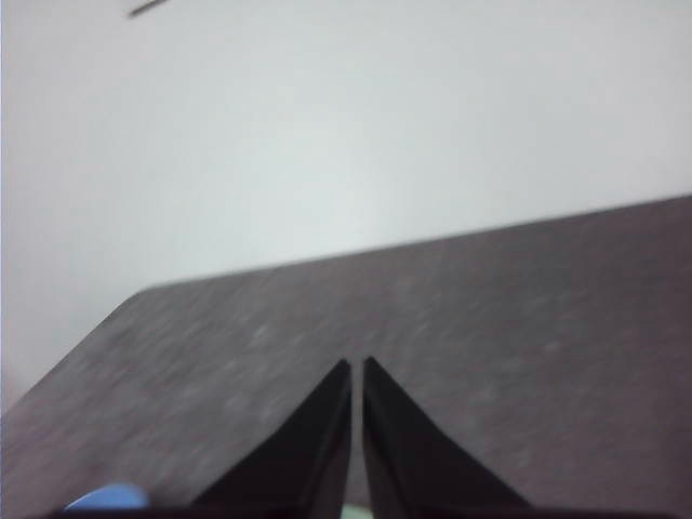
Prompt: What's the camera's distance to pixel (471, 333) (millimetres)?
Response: 568 millimetres

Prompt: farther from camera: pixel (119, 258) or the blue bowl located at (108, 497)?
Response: Pixel (119, 258)

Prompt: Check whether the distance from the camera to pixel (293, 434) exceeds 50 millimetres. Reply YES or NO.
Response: YES

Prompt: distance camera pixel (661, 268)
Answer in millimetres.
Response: 549 millimetres

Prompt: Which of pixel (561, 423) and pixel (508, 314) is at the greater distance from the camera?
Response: Pixel (508, 314)

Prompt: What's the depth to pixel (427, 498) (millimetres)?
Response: 67 millimetres

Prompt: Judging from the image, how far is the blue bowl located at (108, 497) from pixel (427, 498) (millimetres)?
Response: 509 millimetres

